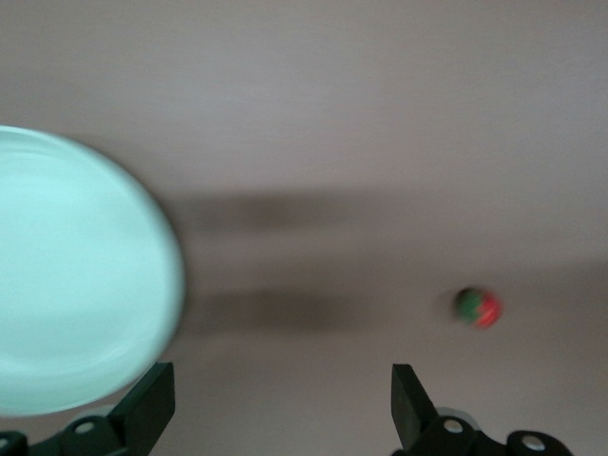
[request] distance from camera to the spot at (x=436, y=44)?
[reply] 26.8cm.
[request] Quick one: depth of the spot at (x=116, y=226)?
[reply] 25.7cm.
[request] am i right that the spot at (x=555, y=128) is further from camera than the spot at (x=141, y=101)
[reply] Yes.
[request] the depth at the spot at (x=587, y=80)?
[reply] 28.8cm.
